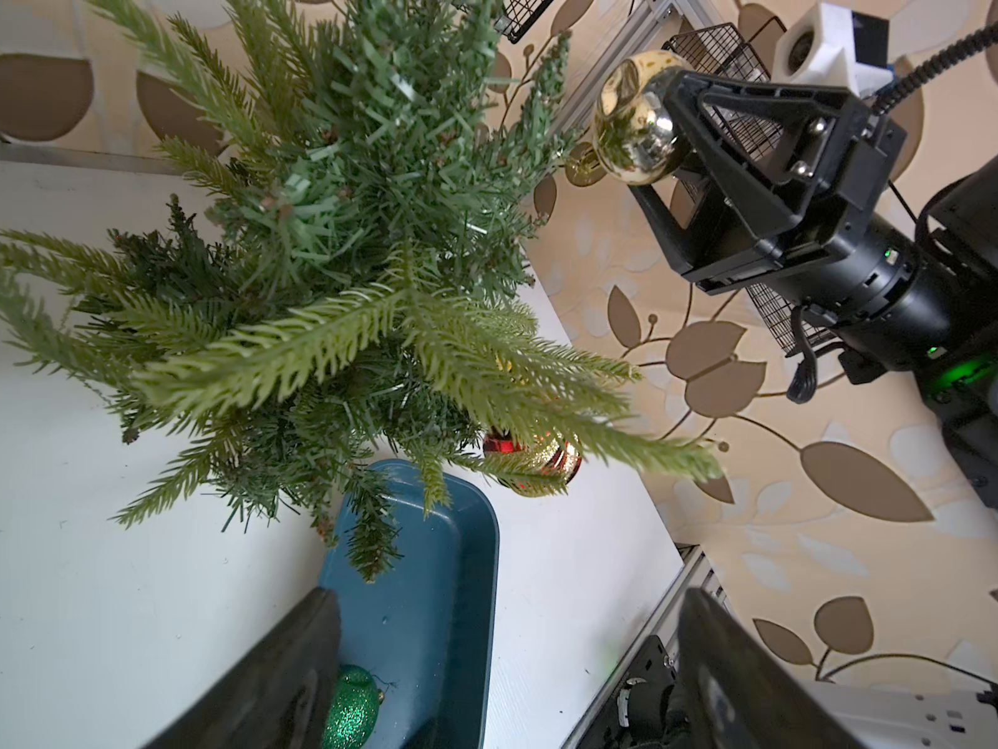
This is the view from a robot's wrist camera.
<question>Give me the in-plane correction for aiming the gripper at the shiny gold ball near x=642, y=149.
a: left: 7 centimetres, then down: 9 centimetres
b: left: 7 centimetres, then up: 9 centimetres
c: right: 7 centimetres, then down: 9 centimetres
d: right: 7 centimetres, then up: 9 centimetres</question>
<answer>d: right: 7 centimetres, then up: 9 centimetres</answer>
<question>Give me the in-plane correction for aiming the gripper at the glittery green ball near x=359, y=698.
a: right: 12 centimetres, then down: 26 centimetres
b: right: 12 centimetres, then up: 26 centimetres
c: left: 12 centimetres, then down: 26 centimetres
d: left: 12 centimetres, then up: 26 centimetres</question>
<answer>c: left: 12 centimetres, then down: 26 centimetres</answer>
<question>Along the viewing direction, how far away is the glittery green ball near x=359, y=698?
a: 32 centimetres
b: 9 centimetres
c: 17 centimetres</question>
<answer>a: 32 centimetres</answer>
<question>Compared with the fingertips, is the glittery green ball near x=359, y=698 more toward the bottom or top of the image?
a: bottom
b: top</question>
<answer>a: bottom</answer>
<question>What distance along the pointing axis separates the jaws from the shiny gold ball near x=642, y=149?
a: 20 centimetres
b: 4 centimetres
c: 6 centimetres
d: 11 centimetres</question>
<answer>a: 20 centimetres</answer>
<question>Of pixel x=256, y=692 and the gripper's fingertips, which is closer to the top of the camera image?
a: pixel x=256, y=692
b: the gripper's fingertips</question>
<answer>b: the gripper's fingertips</answer>
